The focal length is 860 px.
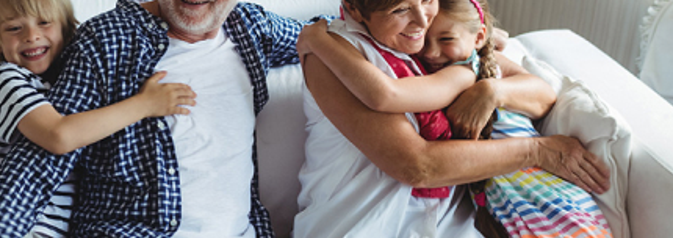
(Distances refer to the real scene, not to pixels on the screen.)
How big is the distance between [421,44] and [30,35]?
67 cm

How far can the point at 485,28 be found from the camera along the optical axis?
1.57 m

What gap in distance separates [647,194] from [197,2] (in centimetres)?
85

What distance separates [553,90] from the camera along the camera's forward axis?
1.67 metres

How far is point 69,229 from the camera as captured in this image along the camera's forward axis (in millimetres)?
1493

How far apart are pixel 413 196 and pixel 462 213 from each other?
0.37 feet

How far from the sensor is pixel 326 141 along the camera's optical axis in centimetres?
159

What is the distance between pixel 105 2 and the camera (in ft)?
8.71

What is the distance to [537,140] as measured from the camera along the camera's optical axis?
1.56 meters

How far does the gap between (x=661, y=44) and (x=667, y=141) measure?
0.68 meters

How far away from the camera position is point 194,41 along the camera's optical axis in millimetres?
1617

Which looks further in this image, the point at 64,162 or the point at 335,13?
the point at 335,13

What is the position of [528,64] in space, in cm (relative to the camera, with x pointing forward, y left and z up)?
(176, -38, 11)

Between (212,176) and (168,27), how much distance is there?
287mm

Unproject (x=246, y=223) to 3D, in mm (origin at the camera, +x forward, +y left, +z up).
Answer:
(1596, 167, -193)

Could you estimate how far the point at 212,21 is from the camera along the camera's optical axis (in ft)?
5.11

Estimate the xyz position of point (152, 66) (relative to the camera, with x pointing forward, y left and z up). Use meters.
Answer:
(1.55, 0.33, 0.10)

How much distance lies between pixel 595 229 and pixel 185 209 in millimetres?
708

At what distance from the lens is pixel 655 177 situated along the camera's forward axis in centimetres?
152

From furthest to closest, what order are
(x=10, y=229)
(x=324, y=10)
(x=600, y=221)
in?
(x=324, y=10), (x=600, y=221), (x=10, y=229)

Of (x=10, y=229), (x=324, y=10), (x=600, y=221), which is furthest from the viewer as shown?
(x=324, y=10)

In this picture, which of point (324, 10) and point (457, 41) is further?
point (324, 10)

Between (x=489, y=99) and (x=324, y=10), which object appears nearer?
(x=489, y=99)
